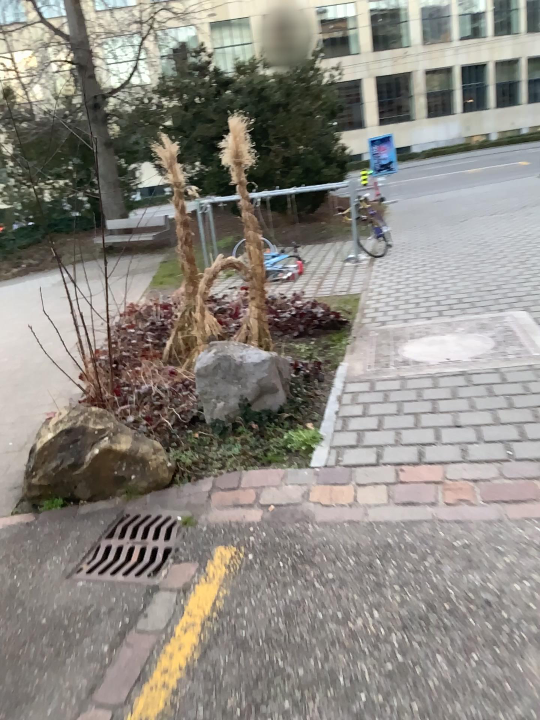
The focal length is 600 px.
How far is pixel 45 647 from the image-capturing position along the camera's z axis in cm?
208

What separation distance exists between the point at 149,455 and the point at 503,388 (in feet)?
6.70

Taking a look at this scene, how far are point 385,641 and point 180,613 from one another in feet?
2.41

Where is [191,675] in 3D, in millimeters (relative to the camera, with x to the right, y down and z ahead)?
(-241, 1005, 1867)

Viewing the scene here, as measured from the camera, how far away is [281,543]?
96.7 inches

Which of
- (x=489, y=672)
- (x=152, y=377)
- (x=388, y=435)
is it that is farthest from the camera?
(x=152, y=377)

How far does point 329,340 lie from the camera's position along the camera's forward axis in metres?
4.88

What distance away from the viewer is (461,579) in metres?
2.09

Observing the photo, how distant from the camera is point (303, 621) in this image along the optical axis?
202 centimetres

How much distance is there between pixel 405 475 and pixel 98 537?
1.41 metres

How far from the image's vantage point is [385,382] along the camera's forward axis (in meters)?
3.84

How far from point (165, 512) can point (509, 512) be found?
1515mm

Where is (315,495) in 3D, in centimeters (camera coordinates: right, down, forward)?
(21, 65, 275)

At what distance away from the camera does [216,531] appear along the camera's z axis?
2.62 meters

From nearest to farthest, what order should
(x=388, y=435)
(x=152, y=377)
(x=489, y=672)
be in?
1. (x=489, y=672)
2. (x=388, y=435)
3. (x=152, y=377)

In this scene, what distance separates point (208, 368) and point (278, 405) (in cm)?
47

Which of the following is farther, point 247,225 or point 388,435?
point 247,225

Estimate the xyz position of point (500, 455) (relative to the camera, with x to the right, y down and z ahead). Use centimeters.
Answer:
(108, 48, 279)

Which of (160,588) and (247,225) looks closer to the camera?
(160,588)

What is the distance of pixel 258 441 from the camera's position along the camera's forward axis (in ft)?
10.8

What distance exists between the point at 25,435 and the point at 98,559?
1.77 metres

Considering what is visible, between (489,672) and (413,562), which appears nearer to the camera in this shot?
(489,672)

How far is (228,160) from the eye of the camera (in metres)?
4.22
